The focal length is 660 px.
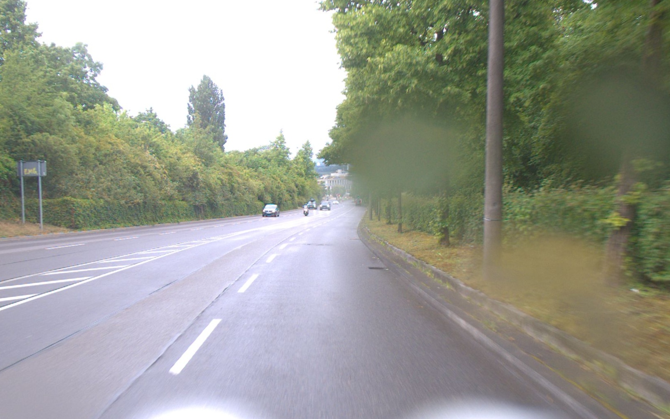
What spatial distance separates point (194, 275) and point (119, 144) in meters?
30.2

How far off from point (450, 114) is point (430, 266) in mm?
5839

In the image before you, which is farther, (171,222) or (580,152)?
(171,222)

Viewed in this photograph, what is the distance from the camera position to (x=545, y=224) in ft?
37.0

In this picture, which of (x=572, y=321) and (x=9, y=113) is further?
(x=9, y=113)

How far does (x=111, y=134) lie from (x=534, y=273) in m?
39.7

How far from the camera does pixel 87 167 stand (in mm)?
37726

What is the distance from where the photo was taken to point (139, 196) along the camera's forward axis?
40758 mm

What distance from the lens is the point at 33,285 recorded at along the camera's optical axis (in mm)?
12056

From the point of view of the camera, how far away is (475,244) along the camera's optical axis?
16.7 m

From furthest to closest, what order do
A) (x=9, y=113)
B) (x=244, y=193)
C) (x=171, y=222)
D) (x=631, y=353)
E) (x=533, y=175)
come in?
(x=244, y=193)
(x=171, y=222)
(x=9, y=113)
(x=533, y=175)
(x=631, y=353)

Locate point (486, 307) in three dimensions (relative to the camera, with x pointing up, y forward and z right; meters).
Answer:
(-1.29, 9.15, 2.10)

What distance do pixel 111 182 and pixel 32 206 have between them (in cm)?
746

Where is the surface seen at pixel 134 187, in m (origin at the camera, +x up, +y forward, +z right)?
(1.38, 43.42, -13.18)

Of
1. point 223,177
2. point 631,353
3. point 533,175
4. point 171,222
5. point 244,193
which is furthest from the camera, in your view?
point 244,193

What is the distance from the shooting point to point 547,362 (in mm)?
6002

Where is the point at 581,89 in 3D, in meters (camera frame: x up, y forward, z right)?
(2.88, 16.73, 6.23)

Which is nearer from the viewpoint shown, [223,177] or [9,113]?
[9,113]

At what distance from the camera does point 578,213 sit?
999cm

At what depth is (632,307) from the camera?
708 centimetres

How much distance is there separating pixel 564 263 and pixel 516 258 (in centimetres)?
230

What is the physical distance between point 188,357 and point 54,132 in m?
29.9

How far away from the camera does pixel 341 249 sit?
24.3 m
